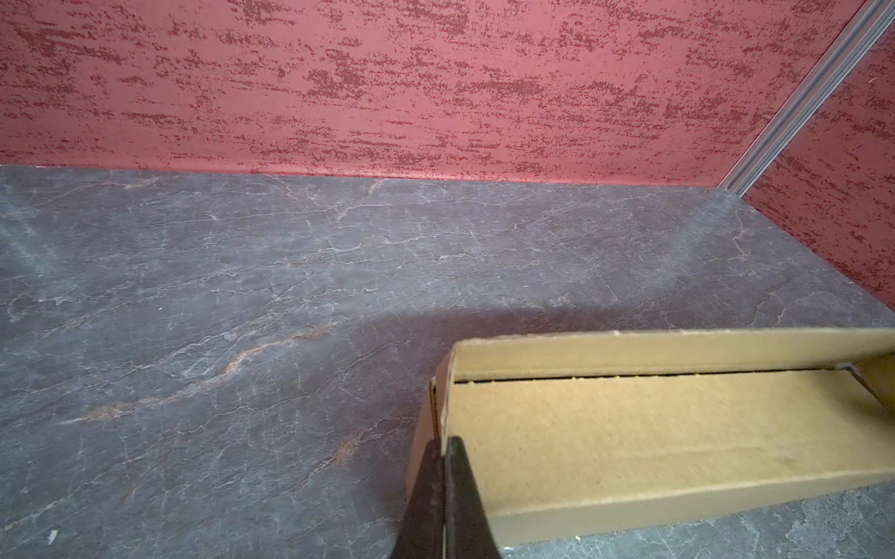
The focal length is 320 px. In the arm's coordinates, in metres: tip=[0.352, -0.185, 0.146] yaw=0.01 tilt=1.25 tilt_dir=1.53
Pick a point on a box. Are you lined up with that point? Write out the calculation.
Box: pixel (616, 429)
Going straight down, the gripper lands at: (408, 537)
Error right in the image ≈ 0.080 m
Error up in the image ≈ 0.021 m
Image right, in the arm's axes = (cos(yaw), sin(yaw)) = (cos(0.01), sin(0.01)) = (1.000, 0.010)
Image up, in the arm's axes = (-sin(yaw), cos(yaw)) = (-0.010, 1.000)
Move = error right · image right + error up · image up = 0.080 · (1.000, 0.010) + 0.021 · (-0.010, 1.000) = (0.080, 0.022) m
Goal = tip + move = (0.352, -0.185) + (0.080, 0.022) = (0.432, -0.163) m
Distance to move = √(0.080² + 0.022²) = 0.083 m
Lined up (within 0.02 m)? 0.083 ≥ 0.02, so no
